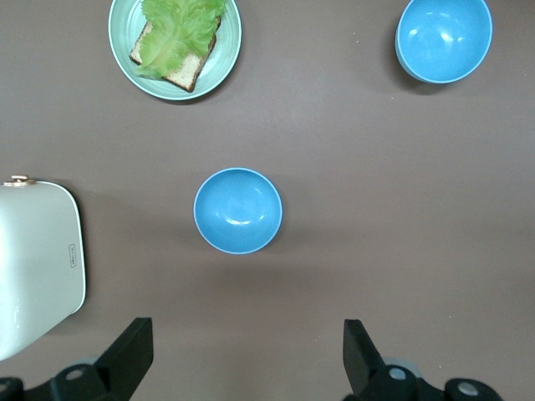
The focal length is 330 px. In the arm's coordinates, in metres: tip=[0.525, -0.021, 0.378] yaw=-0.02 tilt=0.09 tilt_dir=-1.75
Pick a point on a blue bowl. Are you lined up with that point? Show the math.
Blue bowl: pixel (236, 205)
Where the gripper would land: (267, 203)
Gap right in the picture ≈ -0.050 m
Gap up in the picture ≈ -0.003 m
Picture right, in the arm's axes = (cos(yaw), sin(yaw)) = (cos(-0.02), sin(-0.02)) = (1.000, -0.020)
Picture up, in the arm's axes = (-sin(yaw), cos(yaw)) = (0.020, 1.000)
Move = gap right × picture right + gap up × picture up = -0.050 × (1.000, -0.020) + (-0.003) × (0.020, 1.000) = (-0.050, -0.002) m
New position = tip + move = (0.525, -0.021) + (-0.050, -0.002) = (0.475, -0.023) m
Length of the move = √((-0.050)² + (-0.002)²) = 0.050 m
Lined up (within 0.02 m)? 0.050 ≥ 0.02, so no
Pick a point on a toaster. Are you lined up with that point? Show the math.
Toaster: pixel (42, 248)
Where the gripper would land: (267, 203)
Gap right in the picture ≈ -0.313 m
Gap up in the picture ≈ -0.042 m
Picture right, in the arm's axes = (cos(yaw), sin(yaw)) = (cos(-0.02), sin(-0.02)) = (1.000, -0.020)
Picture up, in the arm's axes = (-sin(yaw), cos(yaw)) = (0.020, 1.000)
Move = gap right × picture right + gap up × picture up = -0.313 × (1.000, -0.020) + (-0.042) × (0.020, 1.000) = (-0.314, -0.036) m
New position = tip + move = (0.525, -0.021) + (-0.314, -0.036) = (0.211, -0.057) m
Length of the move = √((-0.314)² + (-0.036)²) = 0.316 m
Lined up (within 0.02 m)? 0.316 ≥ 0.02, so no
